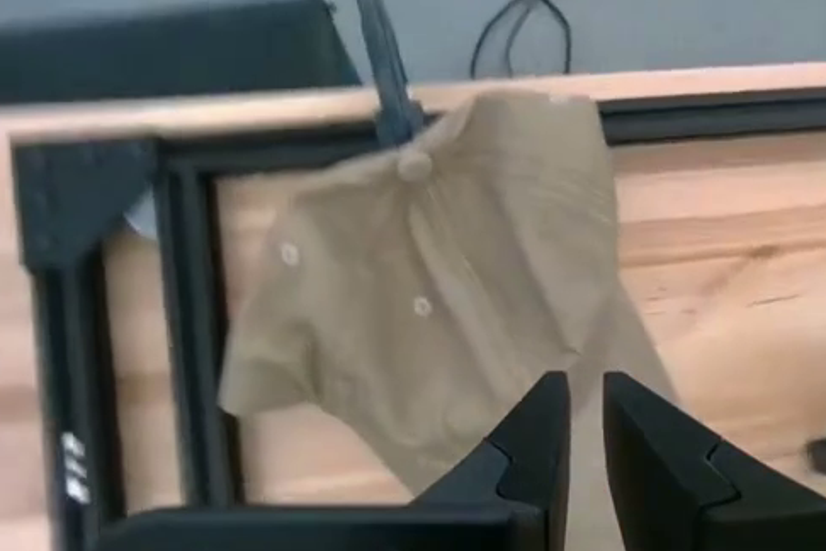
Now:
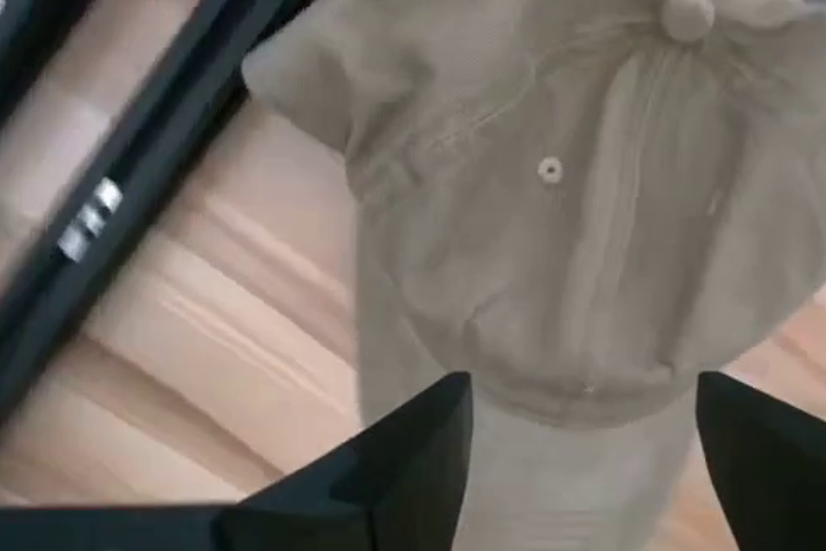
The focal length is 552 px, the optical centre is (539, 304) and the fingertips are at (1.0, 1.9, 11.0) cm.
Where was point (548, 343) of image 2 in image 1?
[494, 397]
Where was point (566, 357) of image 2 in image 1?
[511, 395]
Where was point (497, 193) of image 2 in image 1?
[402, 346]
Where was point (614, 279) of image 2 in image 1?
[498, 330]
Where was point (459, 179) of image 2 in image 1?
[373, 359]
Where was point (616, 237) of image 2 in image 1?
[483, 307]
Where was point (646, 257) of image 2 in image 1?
[511, 300]
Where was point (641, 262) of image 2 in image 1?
[510, 306]
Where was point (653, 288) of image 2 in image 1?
[528, 314]
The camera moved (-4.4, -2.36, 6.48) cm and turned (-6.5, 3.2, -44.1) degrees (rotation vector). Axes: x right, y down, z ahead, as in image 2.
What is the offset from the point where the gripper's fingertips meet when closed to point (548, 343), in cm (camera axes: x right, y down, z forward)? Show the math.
In image 1: (494, 397)
Lens distortion: small
With the camera's turn undone = (494, 397) rotated by (6.5, -3.2, 44.1) degrees = (437, 271)
Shift in x = 437 − 548 = -111 px
Pixels from centre = 437 − 539 = -102 px
Depth = (focal length × move right − pixels from centre × move ahead) ÷ shift = (552 × (-4.4) − (-102) × 6.48) ÷ (-111) = (-2428.8 − (-660.96)) ÷ (-111) = -1767.84 ÷ (-111) = 15.9 cm
Right of the camera = (x − centre x) × depth ÷ focal length = (548 − 539) × 15.9 ÷ 552 = 0.3 cm
Down from the camera = (y − centre y) × depth ÷ focal length = (343 − 304) × 15.9 ÷ 552 = 1.1 cm
From the fingertips = (right, down, depth) − fingertips = (0.3, 1.1, 15.9) − (1.0, 1.9, 11.0) = (-0.7, -0.8, 4.9) cm
Would closing now pinch that exact spot? no
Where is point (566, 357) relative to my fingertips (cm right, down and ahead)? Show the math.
In image 1: (511, 395)
Lens distortion: small
With the camera's turn undone = (511, 395) rotated by (6.5, -3.2, 44.1) degrees = (451, 282)
Shift in x = 451 − 566 = -115 px
Pixels from centre = 451 − 539 = -88 px
Depth = (focal length × move right − pixels from centre × move ahead) ÷ shift = (552 × (-4.4) − (-88) × 6.48) ÷ (-115) = (-2428.8 − (-570.24)) ÷ (-115) = -1858.56 ÷ (-115) = 16.2 cm
Right of the camera = (x − centre x) × depth ÷ focal length = (566 − 539) × 16.2 ÷ 552 = 0.8 cm
Down from the camera = (y − centre y) × depth ÷ focal length = (357 − 304) × 16.2 ÷ 552 = 1.6 cm
From the fingertips = (right, down, depth) − fingertips = (0.8, 1.6, 16.2) − (1.0, 1.9, 11.0) = (-0.2, -0.3, 5.2) cm
Would closing now pinch that exact spot? no
